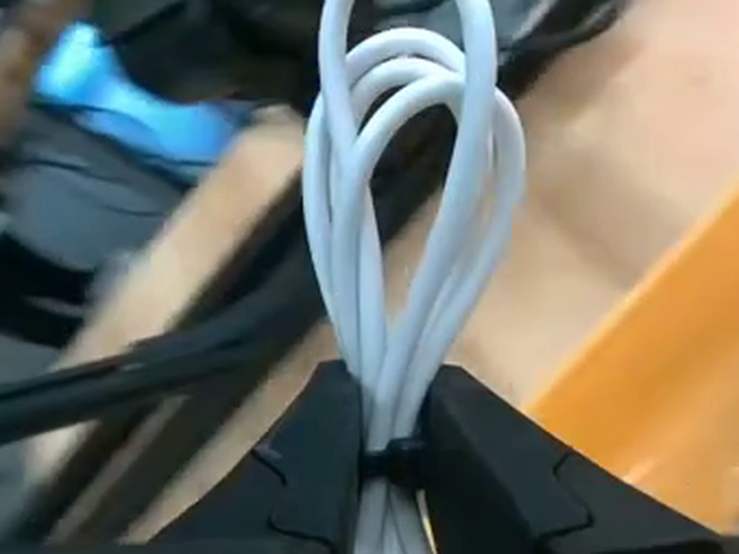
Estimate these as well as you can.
the spot at 578,51 behind the spot at 644,467 (depth) (centimetres): 10.7
the spot at 709,149 behind the spot at 554,441 (depth) (centimetres): 18.3
camera depth of the spot at 631,217 (centimetres): 27.4
the spot at 641,110 camera distance (centimetres): 29.2
direct distance the spot at 578,51–the spot at 615,57 (centimetres): 2.2
the spot at 631,217–the spot at 644,467 distance (centimetres): 9.8
measured depth of the spot at 615,57 (centimetres): 31.2
